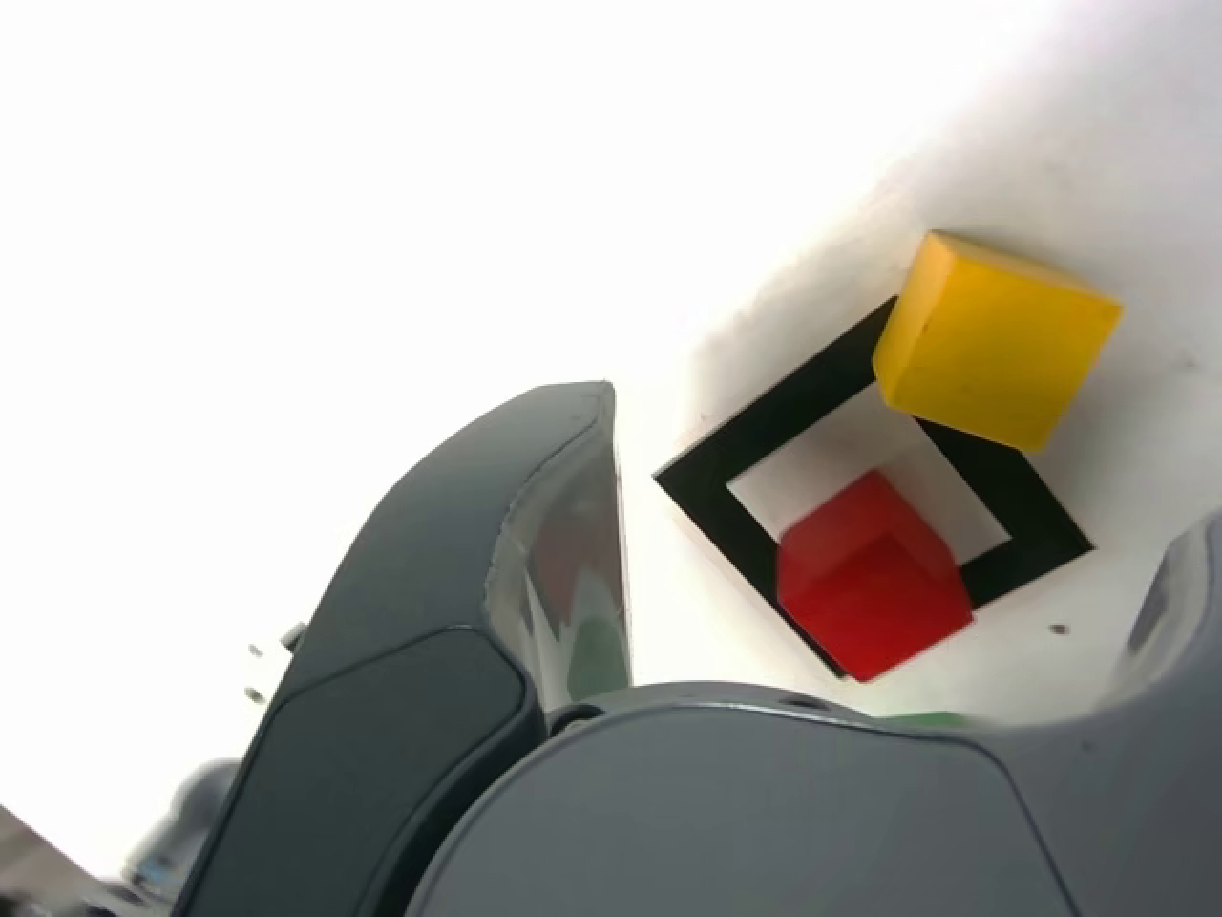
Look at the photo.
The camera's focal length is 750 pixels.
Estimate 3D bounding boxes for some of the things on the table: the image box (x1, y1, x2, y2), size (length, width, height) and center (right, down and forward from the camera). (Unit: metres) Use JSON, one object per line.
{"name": "yellow cube", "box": [874, 233, 1121, 449], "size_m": [0.043, 0.042, 0.040], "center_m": [0.097, -0.034, 0.198]}
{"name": "red cube", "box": [779, 472, 972, 682], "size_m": [0.042, 0.040, 0.043], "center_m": [0.080, 0.033, 0.232]}

